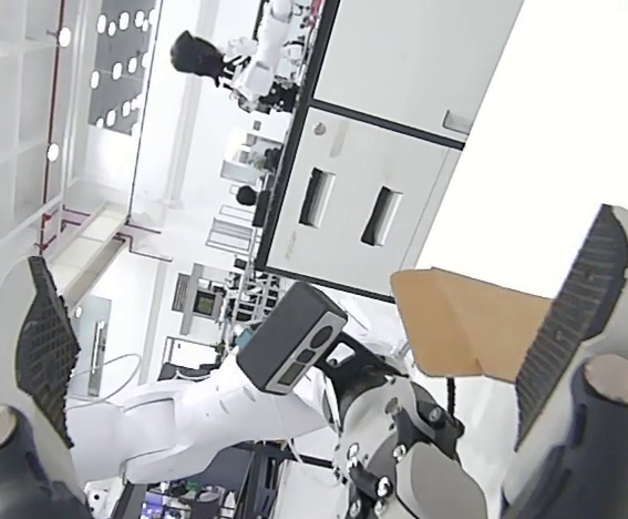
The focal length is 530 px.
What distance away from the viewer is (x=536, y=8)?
57.0 centimetres

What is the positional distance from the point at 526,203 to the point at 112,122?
20.743ft

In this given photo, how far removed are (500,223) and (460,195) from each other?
134mm

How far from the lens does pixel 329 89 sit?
2.891 feet

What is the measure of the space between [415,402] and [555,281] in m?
0.173

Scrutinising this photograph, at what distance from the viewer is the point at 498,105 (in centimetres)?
61.1

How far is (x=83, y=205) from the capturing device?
253.76 inches

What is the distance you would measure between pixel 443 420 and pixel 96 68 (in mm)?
6496

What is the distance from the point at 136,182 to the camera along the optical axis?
617.4 centimetres

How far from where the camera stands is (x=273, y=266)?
1074mm

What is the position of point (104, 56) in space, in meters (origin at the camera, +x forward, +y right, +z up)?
(5.817, -2.368, 2.226)

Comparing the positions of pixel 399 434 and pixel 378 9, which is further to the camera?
pixel 378 9

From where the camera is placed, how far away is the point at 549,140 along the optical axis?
0.480m

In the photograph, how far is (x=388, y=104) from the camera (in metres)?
0.891

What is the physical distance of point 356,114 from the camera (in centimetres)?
89.8

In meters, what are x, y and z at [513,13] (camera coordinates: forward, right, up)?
(0.842, 0.324, 0.403)

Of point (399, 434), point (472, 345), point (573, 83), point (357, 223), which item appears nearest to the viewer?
point (472, 345)

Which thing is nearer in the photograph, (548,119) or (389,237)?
(548,119)

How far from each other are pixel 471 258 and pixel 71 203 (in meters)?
6.662

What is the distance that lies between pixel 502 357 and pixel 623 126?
285 mm

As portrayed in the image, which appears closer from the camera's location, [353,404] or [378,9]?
[353,404]

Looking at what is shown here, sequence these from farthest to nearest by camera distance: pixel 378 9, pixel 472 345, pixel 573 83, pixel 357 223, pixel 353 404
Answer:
pixel 357 223 → pixel 378 9 → pixel 573 83 → pixel 353 404 → pixel 472 345

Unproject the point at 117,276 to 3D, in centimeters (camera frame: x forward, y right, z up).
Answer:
(602.7, -223.9, -21.4)
